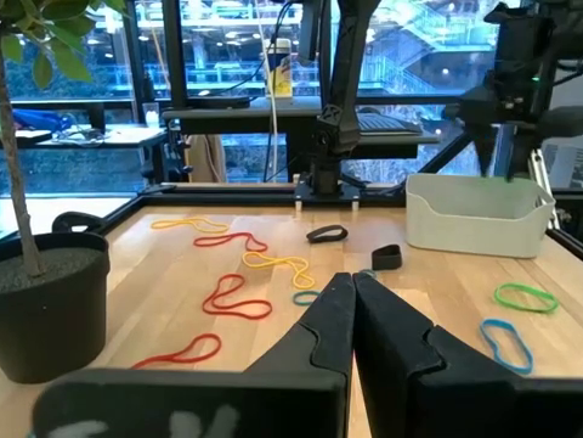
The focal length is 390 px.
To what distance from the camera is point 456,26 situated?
2.88 metres

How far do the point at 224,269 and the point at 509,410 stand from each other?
1.661 feet

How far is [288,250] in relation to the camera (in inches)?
22.84

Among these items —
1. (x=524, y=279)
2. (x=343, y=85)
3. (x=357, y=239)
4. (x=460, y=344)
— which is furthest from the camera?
(x=343, y=85)

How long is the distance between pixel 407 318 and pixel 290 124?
1.06 metres

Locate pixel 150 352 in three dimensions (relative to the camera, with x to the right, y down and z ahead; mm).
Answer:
(-133, 125, 370)

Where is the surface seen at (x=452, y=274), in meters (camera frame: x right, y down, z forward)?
(0.206, 0.071, 0.494)

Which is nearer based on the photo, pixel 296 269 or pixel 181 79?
pixel 296 269

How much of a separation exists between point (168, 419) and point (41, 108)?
9.856 feet

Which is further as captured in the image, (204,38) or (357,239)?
(204,38)

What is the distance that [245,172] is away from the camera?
325.2 centimetres

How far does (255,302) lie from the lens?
1.466 ft

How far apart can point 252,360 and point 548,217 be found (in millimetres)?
423

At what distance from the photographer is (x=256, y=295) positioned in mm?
463

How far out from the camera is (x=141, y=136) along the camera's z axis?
206.6 centimetres

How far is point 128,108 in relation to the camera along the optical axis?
117.43 inches

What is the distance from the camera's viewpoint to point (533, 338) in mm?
370

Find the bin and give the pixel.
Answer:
[476,215]
